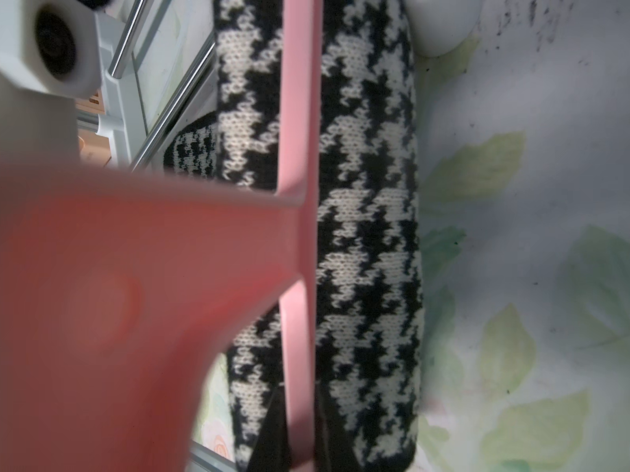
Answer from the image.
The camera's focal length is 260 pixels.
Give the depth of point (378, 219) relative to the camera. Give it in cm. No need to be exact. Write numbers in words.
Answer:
eleven centimetres
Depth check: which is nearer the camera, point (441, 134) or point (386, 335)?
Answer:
point (386, 335)
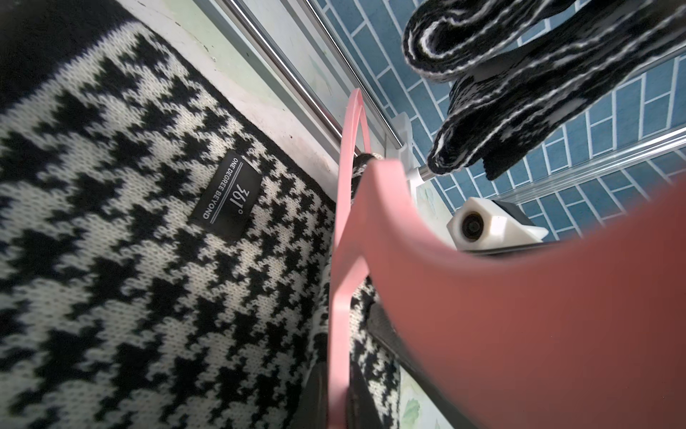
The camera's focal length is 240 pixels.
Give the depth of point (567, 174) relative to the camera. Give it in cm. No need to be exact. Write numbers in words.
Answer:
sixty-one centimetres
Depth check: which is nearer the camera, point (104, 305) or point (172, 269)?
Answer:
point (104, 305)
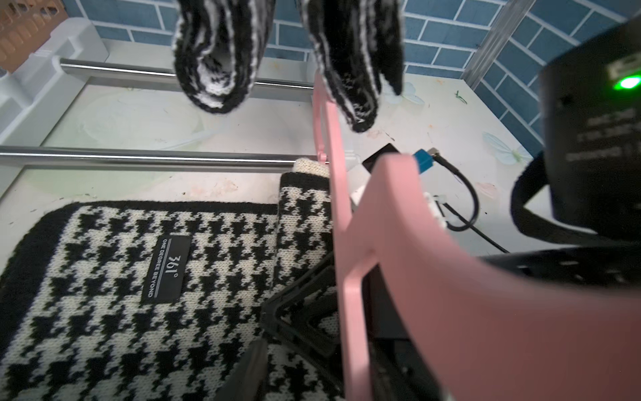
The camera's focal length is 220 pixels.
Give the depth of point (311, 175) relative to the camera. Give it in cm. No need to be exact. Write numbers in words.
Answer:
twenty-two centimetres
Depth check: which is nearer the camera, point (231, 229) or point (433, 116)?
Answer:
point (231, 229)
